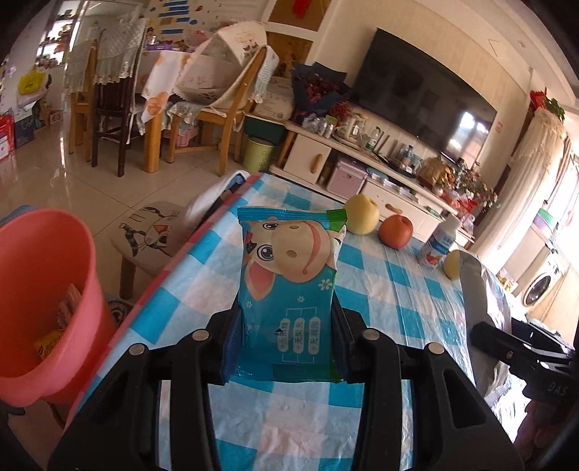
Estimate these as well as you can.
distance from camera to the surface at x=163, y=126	111.7 cm
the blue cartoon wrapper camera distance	10.5 cm
